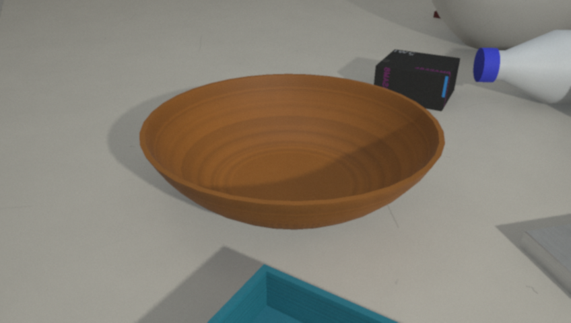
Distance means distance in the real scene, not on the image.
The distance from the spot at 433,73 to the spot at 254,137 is 6.6 inches.
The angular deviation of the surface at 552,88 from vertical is 19 deg.
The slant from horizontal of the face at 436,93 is 90 deg.
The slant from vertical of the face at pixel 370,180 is 57 deg.
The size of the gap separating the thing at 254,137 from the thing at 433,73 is 3.2 inches.
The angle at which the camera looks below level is 29 deg.
